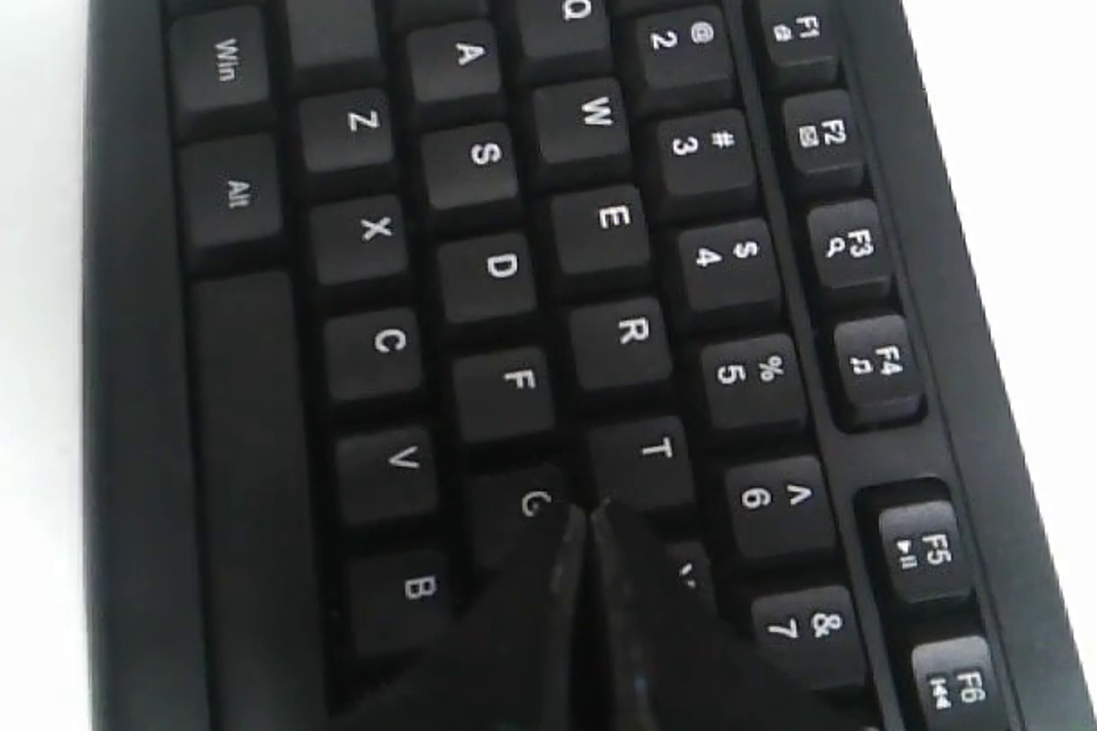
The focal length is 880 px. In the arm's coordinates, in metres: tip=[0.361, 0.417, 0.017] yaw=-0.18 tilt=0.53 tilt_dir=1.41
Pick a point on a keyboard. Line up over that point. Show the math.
Keyboard: at (489, 276)
Where the gripper would land: (585, 606)
Offset right in the picture: about -0.015 m
Offset up in the picture: about 0.049 m
Picture right, in the arm's axes = (cos(yaw), sin(yaw)) = (cos(-0.18), sin(-0.18)) = (0.984, -0.179)
Picture up, in the arm's axes = (-sin(yaw), cos(yaw)) = (0.179, 0.984)
Move = offset right * picture right + offset up * picture up = -0.015 * (0.984, -0.179) + 0.049 * (0.179, 0.984) = (-0.006, 0.051) m
Goal = tip + move = (0.361, 0.417) + (-0.006, 0.051) = (0.355, 0.468) m
Distance to move = sqrt((-0.006)^2 + 0.051^2) = 0.051 m
Lined up before the move (within 0.02 m)? 0.051 >= 0.02, so no
